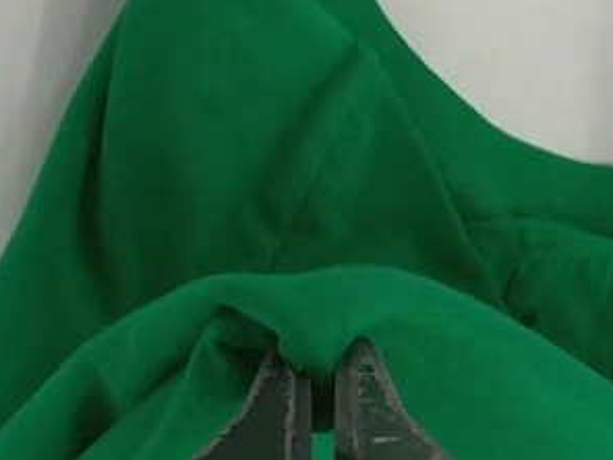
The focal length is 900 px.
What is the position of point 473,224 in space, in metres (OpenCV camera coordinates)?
(0.055, -0.002, 0.295)

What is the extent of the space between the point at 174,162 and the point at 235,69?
31 millimetres

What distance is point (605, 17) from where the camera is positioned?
30.8 centimetres

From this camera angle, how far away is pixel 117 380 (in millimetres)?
190

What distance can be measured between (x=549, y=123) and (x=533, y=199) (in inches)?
1.06

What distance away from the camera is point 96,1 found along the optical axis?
0.241 metres

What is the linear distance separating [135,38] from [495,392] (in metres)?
0.134

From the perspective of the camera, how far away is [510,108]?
11.70 inches

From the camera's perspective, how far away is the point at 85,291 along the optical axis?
24.8 cm

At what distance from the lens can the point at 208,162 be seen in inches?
10.05

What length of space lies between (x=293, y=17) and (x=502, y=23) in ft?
0.251

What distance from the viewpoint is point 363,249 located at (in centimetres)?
28.0

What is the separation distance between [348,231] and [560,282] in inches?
3.25

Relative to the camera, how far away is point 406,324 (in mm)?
156

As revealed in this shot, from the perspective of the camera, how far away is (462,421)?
0.597 ft

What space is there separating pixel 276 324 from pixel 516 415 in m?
0.072

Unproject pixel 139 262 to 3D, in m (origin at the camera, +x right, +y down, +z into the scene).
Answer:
(-0.046, 0.009, 0.252)

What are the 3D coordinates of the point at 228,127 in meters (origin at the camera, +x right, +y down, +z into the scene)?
(-0.022, -0.029, 0.256)
